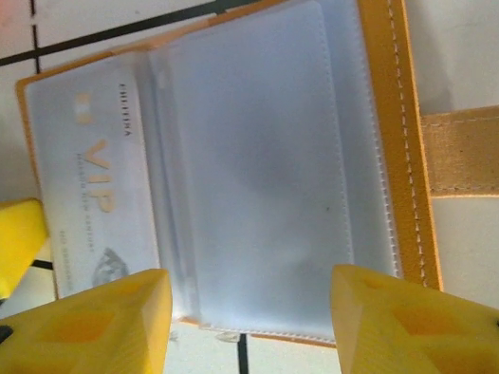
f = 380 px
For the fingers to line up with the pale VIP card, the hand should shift 5.7 centimeters to the left.
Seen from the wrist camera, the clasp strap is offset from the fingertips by 5.5 centimeters to the right.
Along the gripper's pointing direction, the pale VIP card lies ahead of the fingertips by 5.1 centimeters.
